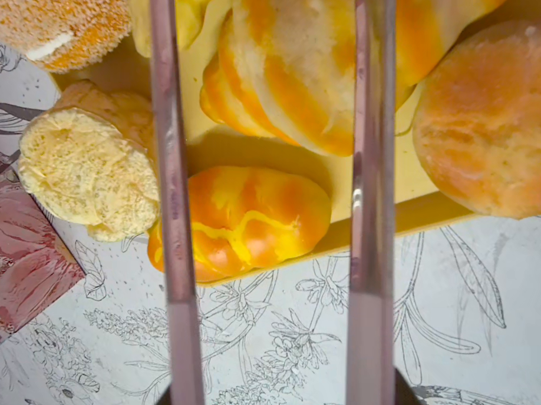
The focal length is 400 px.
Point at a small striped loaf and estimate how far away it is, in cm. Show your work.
Location: (253, 215)
Opposite edges: (256, 168), (265, 267)
Size in pixels = sqrt((265 - 256)^2 + (267 - 168)^2) = 99 px
Physical size: about 4.9 cm
Depth = focal length * physical size / size in pixels = 400 * 4.9 / 99 = 19.8 cm
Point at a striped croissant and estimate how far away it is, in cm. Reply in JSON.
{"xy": [302, 63], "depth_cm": 13.9}
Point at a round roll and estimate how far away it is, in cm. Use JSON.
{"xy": [523, 118], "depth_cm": 12.4}
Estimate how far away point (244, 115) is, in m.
0.172
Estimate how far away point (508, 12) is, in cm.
14.3
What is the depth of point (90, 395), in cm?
47.3
